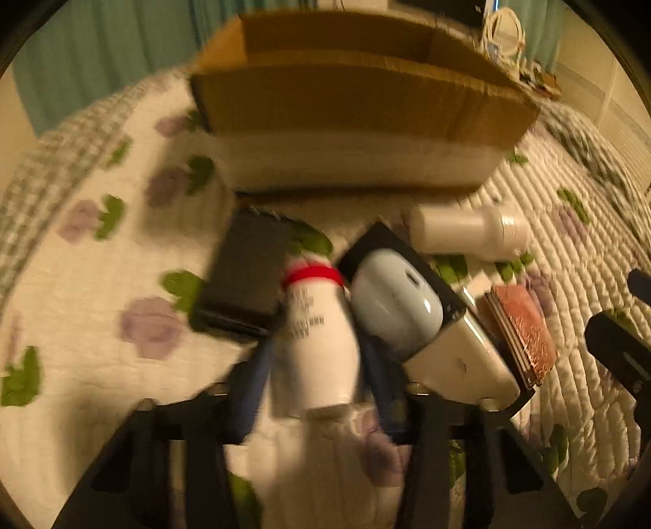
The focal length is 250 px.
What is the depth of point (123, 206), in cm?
15.2
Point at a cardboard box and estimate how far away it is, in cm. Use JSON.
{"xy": [308, 100], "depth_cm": 9.0}
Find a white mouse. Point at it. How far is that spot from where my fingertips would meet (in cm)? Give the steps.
Where the fingertips would meet: at (315, 343), depth ≈ 13.1 cm
White mouse: at (396, 305), depth ≈ 10.2 cm
Ahead = object depth − fingertip depth = 10.2 − 13.1 = -2.9 cm
Right of the fingertips ≈ 3.5 cm
Down from the fingertips ≈ -2.3 cm
Total distance = √(ahead² + right² + down²) = √((-2.9)² + 3.5² + (-2.3)²) = 5.1 cm
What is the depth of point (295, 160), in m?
0.127
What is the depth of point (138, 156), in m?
0.174
